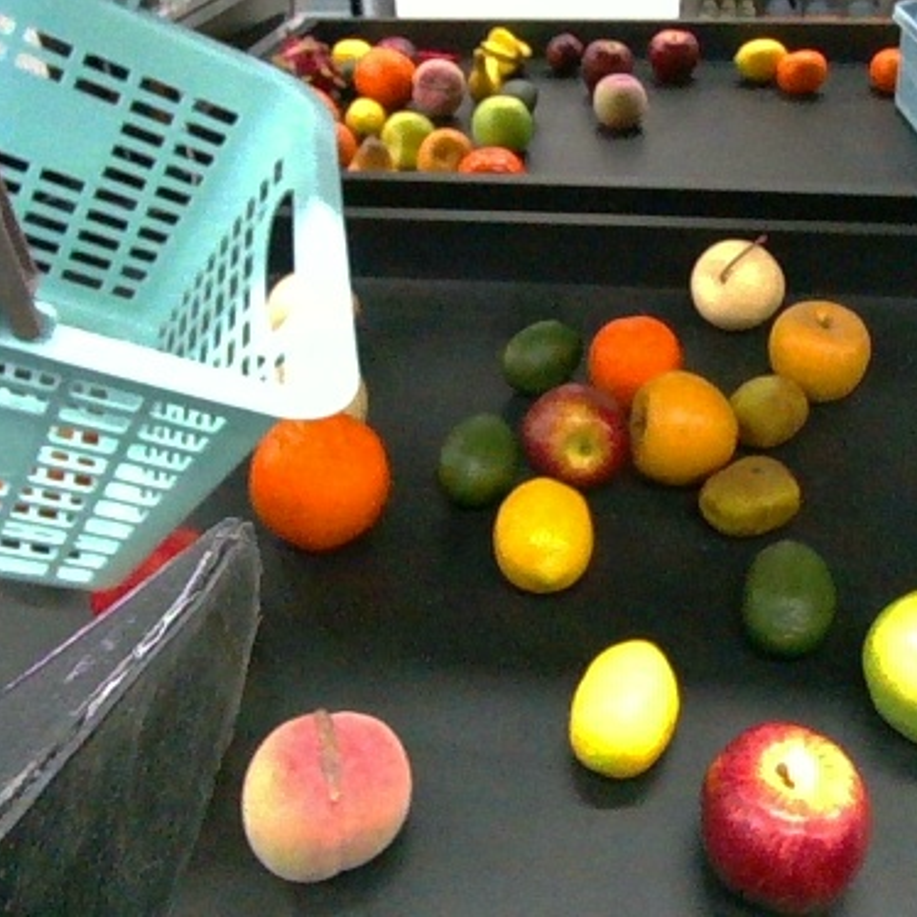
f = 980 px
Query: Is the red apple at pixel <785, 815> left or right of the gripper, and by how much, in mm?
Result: 93 millimeters right
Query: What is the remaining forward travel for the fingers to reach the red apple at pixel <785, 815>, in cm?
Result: roughly 20.7 centimeters
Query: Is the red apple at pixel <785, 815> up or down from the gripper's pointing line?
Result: down
